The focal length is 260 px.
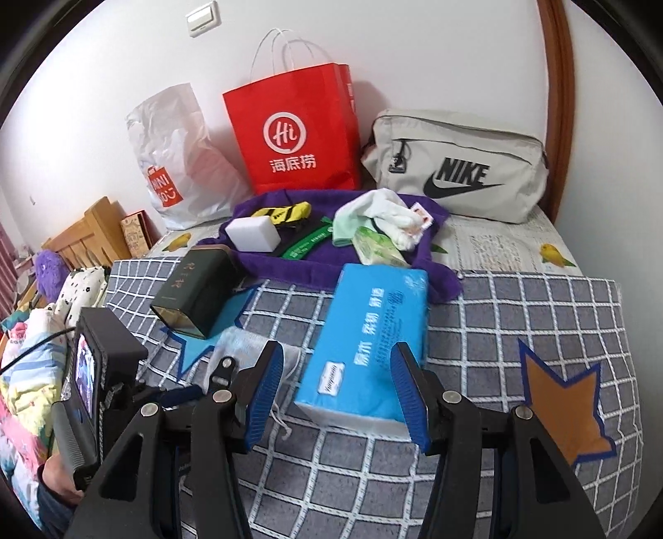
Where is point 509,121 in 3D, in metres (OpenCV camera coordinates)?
(0.396, -0.368, 0.399)

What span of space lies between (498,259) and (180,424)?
39.6 centimetres

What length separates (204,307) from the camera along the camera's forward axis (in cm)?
29.1

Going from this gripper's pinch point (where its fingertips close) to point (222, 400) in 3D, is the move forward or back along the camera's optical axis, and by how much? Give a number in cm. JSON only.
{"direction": "back", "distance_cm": 5.6}

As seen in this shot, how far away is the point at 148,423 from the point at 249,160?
1.720 feet

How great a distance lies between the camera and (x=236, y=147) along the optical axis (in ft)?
1.791

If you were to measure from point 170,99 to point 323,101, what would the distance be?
0.977 ft

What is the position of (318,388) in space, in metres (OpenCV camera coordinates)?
(-0.013, 0.079, 0.178)

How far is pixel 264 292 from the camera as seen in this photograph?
13.25 inches

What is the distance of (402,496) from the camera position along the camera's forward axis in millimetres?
141

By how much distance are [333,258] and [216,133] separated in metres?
0.489

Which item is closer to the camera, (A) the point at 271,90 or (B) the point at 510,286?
(B) the point at 510,286

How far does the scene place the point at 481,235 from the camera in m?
0.363

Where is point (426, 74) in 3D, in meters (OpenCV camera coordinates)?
(0.188, -0.435, 0.377)

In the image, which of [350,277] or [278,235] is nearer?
[350,277]

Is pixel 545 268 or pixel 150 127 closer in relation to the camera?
pixel 545 268

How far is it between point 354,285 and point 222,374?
0.568 ft

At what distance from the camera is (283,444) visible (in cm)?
19.3

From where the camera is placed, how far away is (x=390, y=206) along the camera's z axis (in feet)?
1.127

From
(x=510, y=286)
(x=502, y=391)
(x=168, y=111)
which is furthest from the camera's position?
(x=168, y=111)

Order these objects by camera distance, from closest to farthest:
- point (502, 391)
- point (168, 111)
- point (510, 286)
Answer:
point (502, 391), point (510, 286), point (168, 111)

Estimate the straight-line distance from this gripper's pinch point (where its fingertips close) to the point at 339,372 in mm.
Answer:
62

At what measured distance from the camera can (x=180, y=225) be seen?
20.87 inches

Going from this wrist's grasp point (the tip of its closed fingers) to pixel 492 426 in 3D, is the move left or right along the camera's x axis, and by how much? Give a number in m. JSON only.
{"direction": "right", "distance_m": 0.051}

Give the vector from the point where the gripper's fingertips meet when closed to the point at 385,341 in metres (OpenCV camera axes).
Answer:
(0.038, 0.010, 0.065)

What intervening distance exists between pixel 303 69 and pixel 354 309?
0.400m

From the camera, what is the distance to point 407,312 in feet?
0.694
